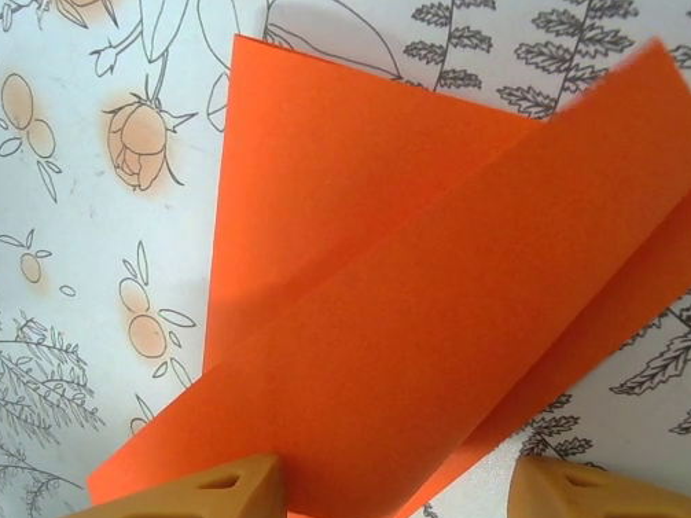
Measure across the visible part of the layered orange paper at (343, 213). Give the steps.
Actual span: about 7.6 cm
Edges: (231, 78), (518, 425)
Span in the image = sqrt((518 - 231)^2 + (425 - 78)^2) = 450 px
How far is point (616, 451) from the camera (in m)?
0.08
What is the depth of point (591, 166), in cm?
6.8
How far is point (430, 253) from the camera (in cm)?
7.7
